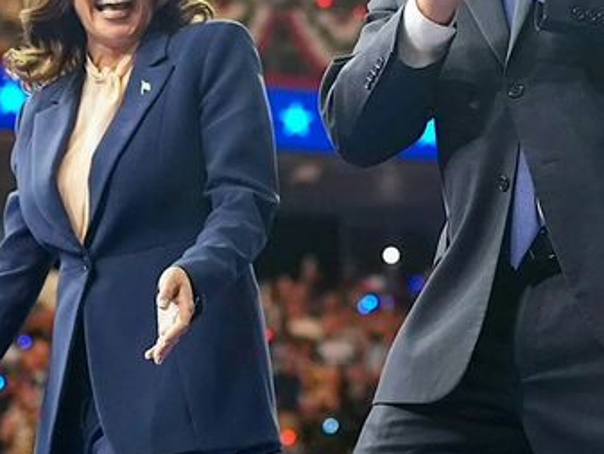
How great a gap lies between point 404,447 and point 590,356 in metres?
0.23

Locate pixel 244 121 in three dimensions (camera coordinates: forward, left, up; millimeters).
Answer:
(3138, 78, 144)

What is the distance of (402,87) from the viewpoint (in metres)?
2.48

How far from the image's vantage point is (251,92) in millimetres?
3171

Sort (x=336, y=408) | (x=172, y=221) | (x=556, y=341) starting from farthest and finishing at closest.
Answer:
(x=336, y=408) → (x=172, y=221) → (x=556, y=341)

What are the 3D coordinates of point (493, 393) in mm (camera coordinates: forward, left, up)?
(2444, -203, -176)

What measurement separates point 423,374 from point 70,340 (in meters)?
0.80

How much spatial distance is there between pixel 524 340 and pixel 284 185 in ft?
53.5

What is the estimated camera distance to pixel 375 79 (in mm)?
2494

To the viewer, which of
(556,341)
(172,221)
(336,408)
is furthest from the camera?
(336,408)

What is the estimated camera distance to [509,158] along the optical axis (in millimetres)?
2480

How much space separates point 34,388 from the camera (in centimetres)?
1266

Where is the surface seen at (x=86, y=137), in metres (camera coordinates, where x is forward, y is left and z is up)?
(3.21, 0.30, 0.13)

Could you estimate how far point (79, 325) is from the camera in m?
3.13

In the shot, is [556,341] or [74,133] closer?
[556,341]

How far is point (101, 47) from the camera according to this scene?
3.26m

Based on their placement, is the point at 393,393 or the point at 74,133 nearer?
the point at 393,393

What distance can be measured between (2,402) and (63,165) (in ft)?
30.7

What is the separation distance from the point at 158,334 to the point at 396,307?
13.7m

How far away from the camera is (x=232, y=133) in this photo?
10.2 feet

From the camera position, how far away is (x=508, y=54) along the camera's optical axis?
2.48 m

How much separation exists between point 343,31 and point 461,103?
14707 millimetres

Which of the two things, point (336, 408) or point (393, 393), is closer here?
point (393, 393)
